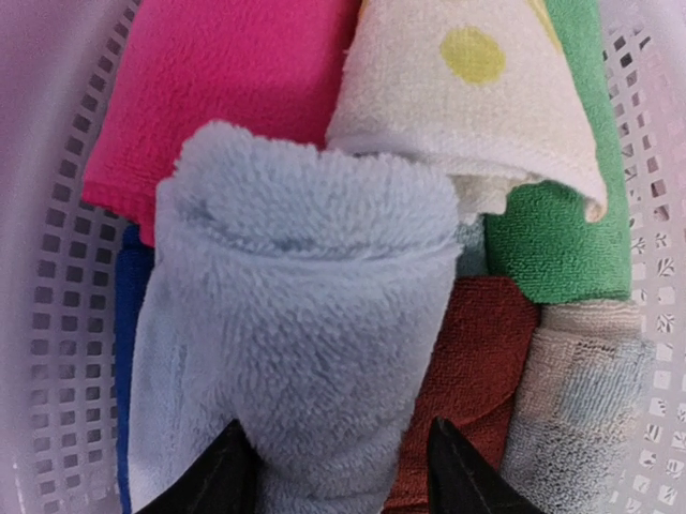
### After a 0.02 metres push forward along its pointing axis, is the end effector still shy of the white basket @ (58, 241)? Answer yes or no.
yes

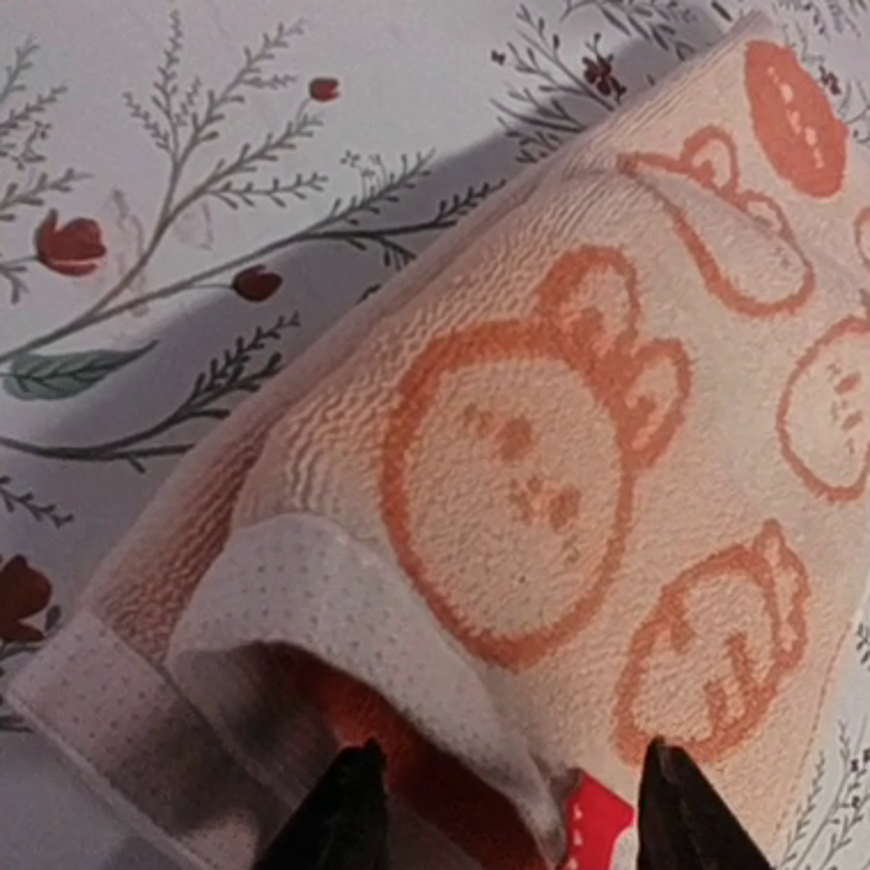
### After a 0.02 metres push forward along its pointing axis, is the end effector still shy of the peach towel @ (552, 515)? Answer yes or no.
yes

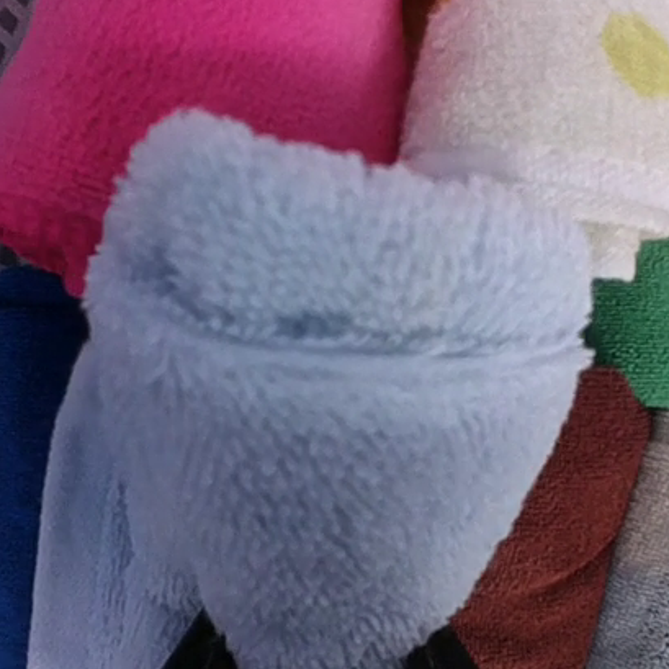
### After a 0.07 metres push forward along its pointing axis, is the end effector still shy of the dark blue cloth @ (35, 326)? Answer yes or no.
no

